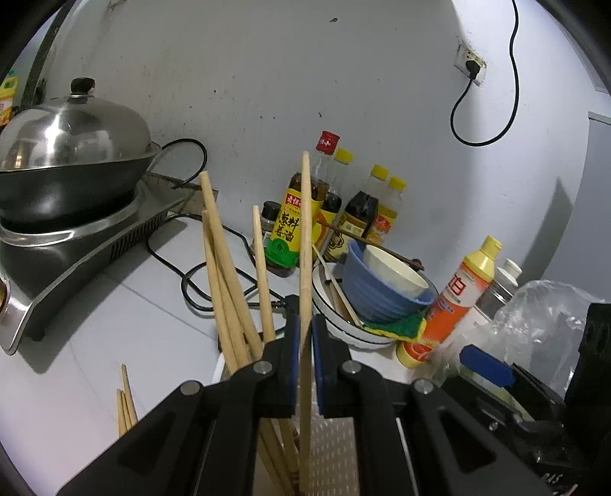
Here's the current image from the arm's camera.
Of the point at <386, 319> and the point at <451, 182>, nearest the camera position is the point at <386, 319>.
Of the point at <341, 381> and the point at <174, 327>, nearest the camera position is the point at <341, 381>.
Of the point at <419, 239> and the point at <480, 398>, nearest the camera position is the point at <480, 398>.
